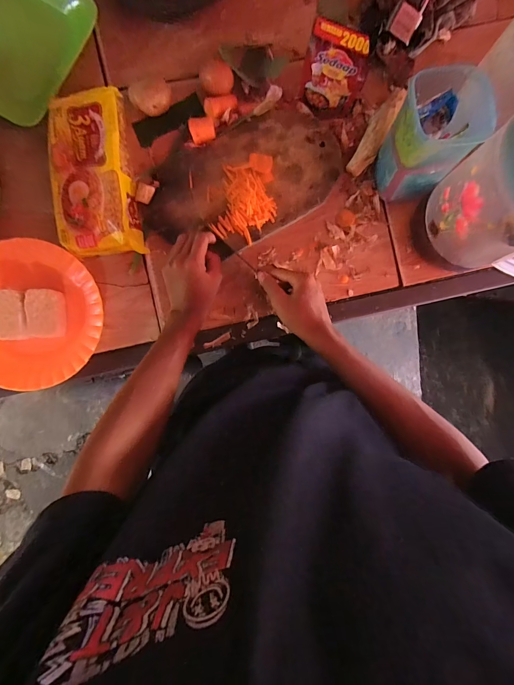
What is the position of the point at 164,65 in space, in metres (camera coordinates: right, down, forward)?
(-0.150, -0.450, 0.539)

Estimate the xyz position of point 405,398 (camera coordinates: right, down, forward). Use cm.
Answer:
(17.2, 6.5, 38.5)

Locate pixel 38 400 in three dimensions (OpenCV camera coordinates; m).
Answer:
(-0.893, 0.236, 1.358)

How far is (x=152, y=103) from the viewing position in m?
0.494

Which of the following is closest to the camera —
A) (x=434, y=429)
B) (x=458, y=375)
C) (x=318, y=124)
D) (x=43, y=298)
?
(x=434, y=429)

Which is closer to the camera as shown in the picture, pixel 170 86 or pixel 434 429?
pixel 434 429

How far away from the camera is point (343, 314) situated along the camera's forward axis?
552 mm

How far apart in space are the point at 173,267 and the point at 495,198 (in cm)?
39.4

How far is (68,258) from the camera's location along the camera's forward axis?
490 mm

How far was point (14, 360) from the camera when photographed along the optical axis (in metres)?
0.504

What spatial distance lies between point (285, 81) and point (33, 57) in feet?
1.264

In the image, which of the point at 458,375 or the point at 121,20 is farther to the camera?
the point at 458,375

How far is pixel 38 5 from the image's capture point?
488 millimetres

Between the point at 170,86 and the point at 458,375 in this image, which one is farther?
the point at 458,375

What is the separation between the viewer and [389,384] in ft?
1.295

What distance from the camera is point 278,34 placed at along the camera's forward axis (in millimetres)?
536

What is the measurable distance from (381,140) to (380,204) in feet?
0.301

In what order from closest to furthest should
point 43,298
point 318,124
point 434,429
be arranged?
point 434,429 < point 43,298 < point 318,124

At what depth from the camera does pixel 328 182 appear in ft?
1.749

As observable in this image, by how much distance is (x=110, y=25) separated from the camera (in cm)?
52.7

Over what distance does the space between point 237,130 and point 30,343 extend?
463 mm

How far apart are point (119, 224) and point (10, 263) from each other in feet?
0.584

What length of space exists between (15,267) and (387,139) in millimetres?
592
